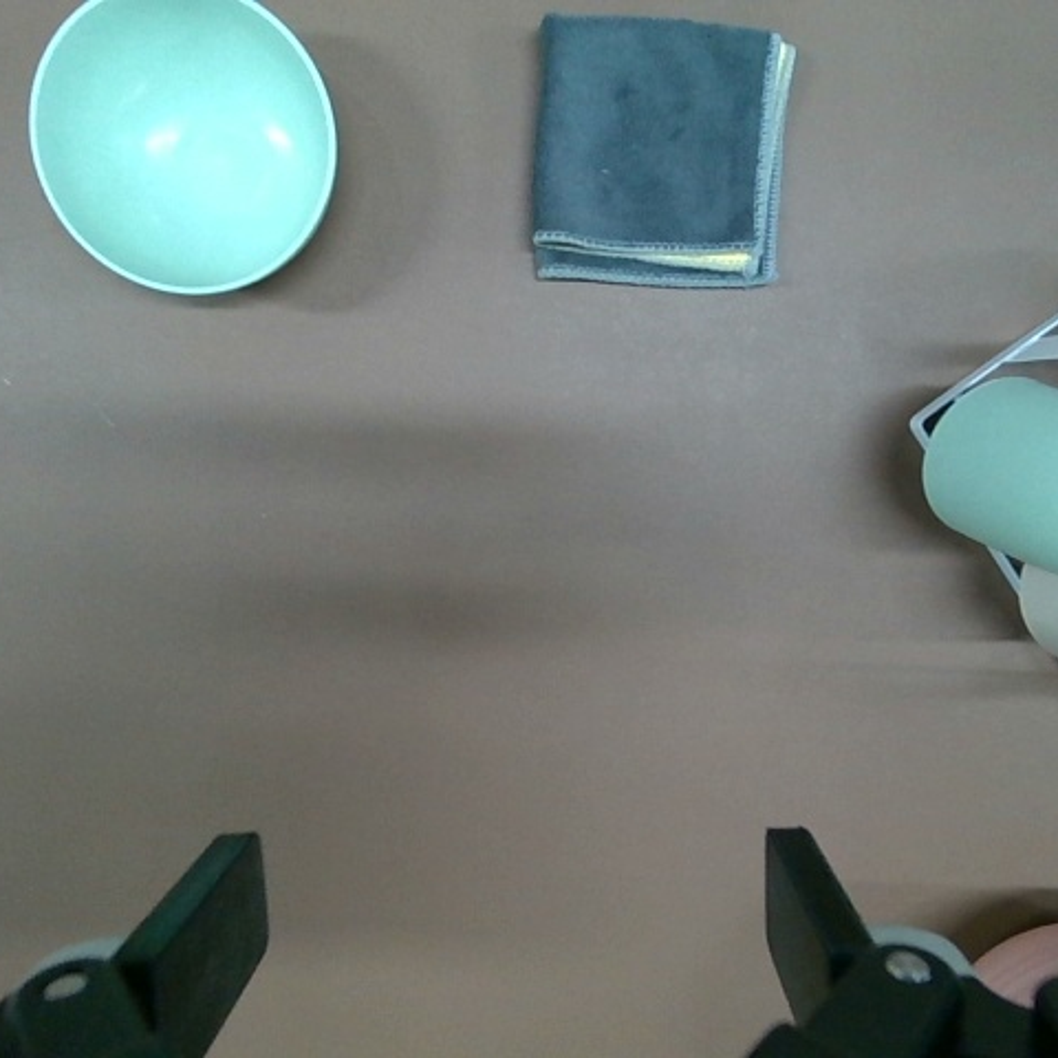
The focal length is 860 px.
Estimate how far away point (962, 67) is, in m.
0.426
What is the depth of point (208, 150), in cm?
42.0
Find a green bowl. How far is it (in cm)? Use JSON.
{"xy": [184, 142], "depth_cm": 41.8}
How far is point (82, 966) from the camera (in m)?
0.107
